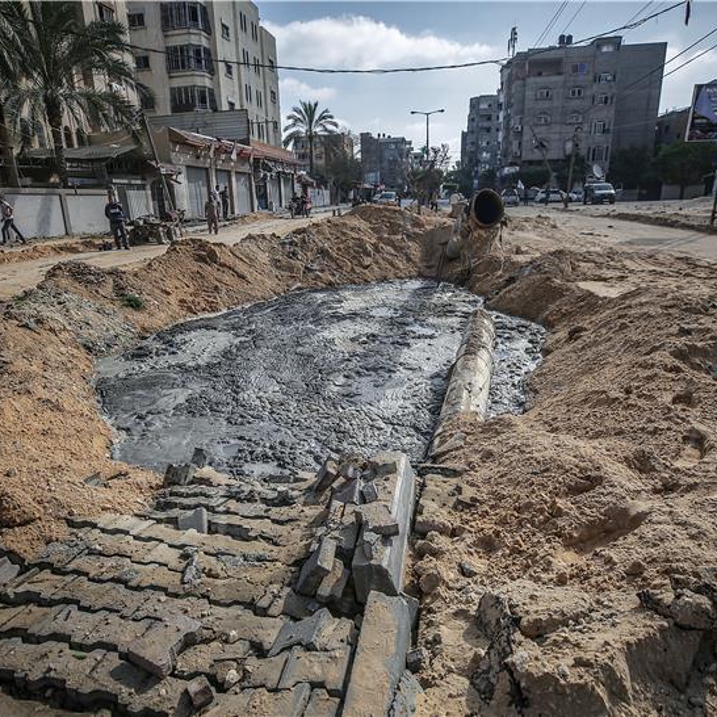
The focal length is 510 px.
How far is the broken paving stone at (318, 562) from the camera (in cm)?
316.4
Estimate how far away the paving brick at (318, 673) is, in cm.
263.5
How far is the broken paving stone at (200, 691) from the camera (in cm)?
249.6
